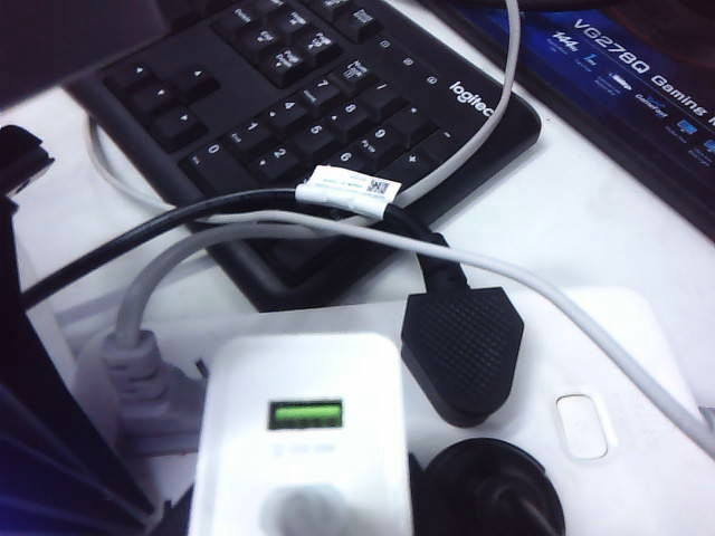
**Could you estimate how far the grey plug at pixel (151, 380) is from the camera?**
about 0.126 metres

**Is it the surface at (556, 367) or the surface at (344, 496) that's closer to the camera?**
the surface at (344, 496)

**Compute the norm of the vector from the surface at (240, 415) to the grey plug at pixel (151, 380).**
about 0.055 metres

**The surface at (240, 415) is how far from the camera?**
about 0.082 metres

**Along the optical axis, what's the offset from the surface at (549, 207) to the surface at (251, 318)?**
about -0.059 metres

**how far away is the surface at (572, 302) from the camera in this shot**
about 0.155 metres

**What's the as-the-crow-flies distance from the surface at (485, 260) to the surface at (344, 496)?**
about 0.086 metres

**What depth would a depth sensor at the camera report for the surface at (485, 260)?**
about 0.144 metres

